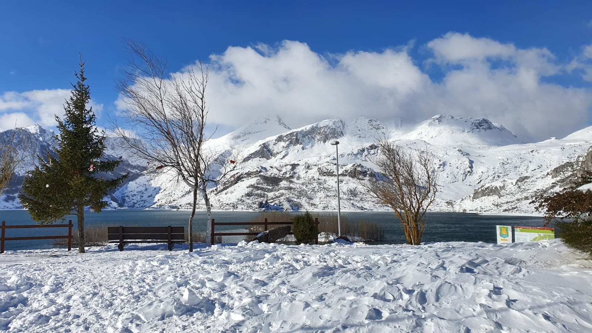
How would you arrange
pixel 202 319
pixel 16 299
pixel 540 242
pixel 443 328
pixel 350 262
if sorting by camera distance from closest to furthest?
pixel 443 328 → pixel 202 319 → pixel 16 299 → pixel 350 262 → pixel 540 242

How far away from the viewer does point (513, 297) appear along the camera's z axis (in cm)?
567

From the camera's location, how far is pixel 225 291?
7.28 meters

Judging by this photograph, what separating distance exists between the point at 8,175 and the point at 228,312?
16.6 meters

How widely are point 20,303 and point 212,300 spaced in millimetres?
3934

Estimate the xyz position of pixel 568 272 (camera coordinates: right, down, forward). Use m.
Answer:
(5.30, 2.07, 6.77)

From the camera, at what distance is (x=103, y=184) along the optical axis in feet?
50.3

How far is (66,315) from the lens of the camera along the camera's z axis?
630 centimetres

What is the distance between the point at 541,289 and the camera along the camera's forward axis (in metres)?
5.91

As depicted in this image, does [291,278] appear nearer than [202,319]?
No

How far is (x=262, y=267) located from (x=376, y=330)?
4.48 metres

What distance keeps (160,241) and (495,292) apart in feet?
45.6

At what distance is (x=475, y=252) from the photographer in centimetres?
912

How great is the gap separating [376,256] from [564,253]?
170 inches

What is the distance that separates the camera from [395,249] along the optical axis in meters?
11.7

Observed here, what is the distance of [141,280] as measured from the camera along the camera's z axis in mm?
8250

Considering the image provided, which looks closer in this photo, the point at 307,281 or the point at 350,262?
the point at 307,281

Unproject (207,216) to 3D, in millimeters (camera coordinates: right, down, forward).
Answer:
(-4186, 2361, 16500)

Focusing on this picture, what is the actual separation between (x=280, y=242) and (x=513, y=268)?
20.3 meters

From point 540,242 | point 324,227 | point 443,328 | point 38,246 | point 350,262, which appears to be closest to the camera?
point 443,328

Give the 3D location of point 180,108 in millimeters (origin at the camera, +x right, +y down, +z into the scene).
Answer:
(-5082, -2553, 15336)

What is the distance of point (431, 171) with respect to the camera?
62.9ft

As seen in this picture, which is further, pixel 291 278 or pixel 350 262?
pixel 350 262
